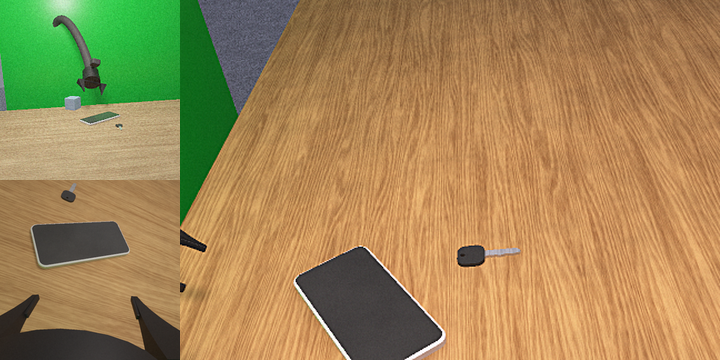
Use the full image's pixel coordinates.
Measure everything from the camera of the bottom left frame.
Determine whether the phone located at column 77, row 243 or the key located at column 69, row 194 is closer to the camera.
(a) the phone
(b) the key
Answer: (a) the phone
What depth would a depth sensor at the camera report for pixel column 63, row 217?
(a) 16.4 centimeters
(b) 24.1 centimeters
Answer: (b) 24.1 centimeters
Give an estimate of the distance between pixel column 32, row 226 and the phone located at column 77, row 243.
(a) 23.6 centimeters
(b) 10.0 centimeters
(c) 6.5 centimeters
(d) 15.4 centimeters
Answer: (c) 6.5 centimeters
Has pixel column 116, row 307 got more than 9 centimeters of space between it and the camera?
(a) Yes
(b) No
Answer: (a) Yes
How far would I have to move to get from the key located at column 69, row 194 to pixel column 27, row 260 in a straight line?
(a) 14.9 centimeters
(b) 9.6 centimeters
(c) 23.1 centimeters
(d) 35.8 centimeters
Answer: (a) 14.9 centimeters
